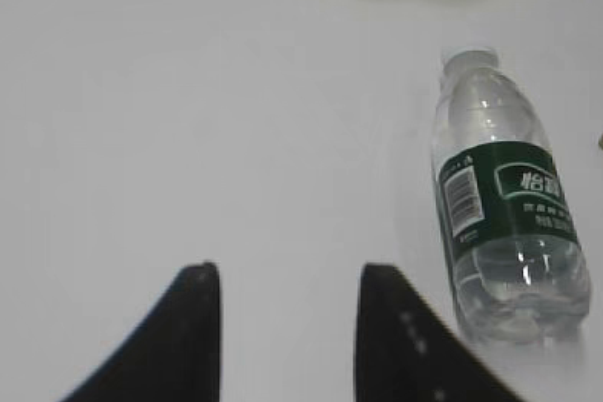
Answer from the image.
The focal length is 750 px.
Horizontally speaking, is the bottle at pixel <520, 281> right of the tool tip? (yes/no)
yes
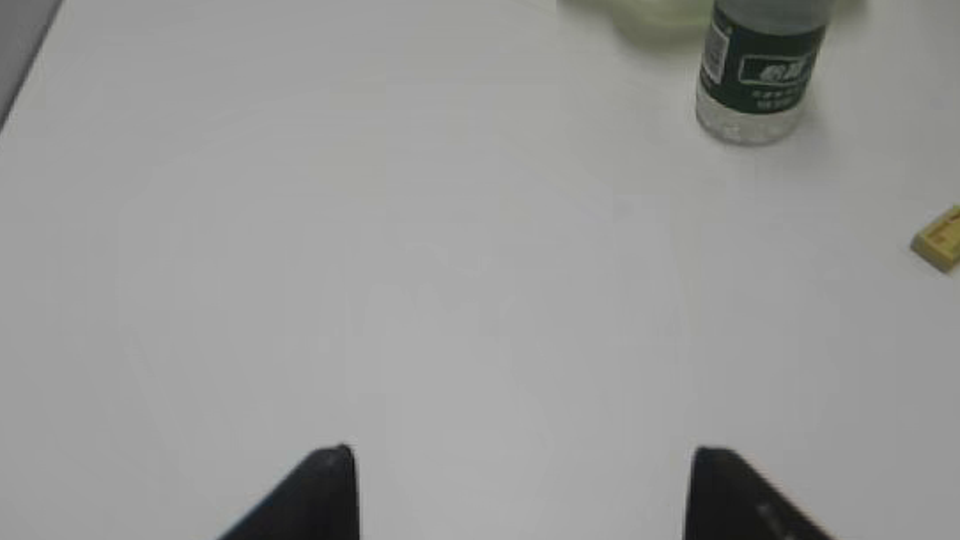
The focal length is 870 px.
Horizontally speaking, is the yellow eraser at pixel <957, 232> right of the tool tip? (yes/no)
yes
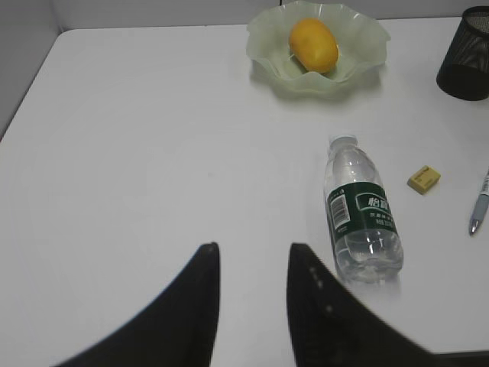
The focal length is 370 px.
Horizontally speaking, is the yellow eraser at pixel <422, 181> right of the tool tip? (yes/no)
yes
